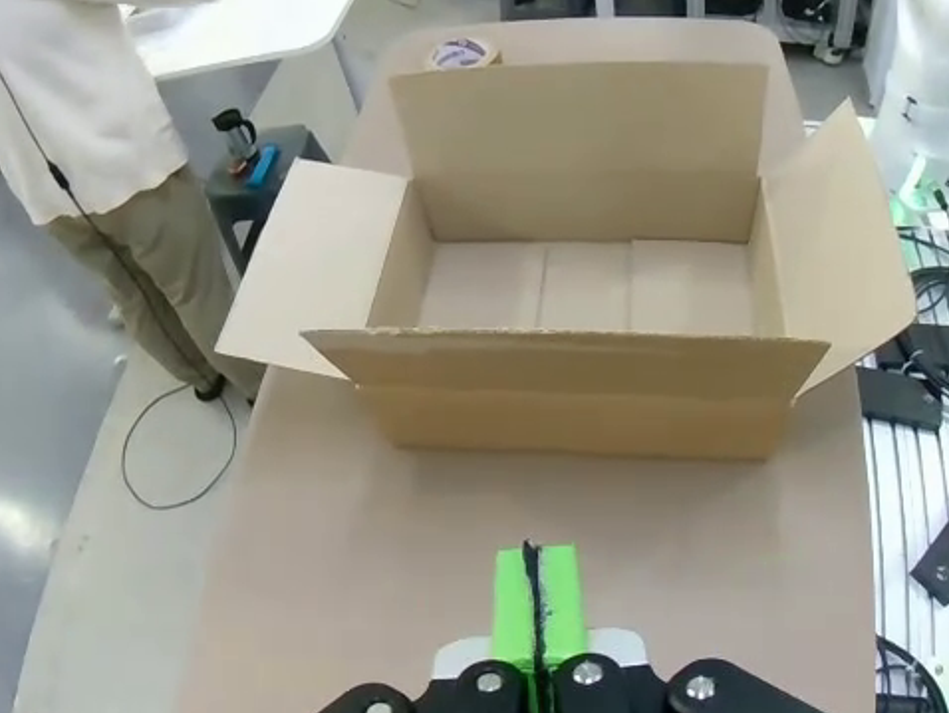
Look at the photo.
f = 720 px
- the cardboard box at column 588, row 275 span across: 335 mm
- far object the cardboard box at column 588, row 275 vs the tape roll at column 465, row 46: the tape roll
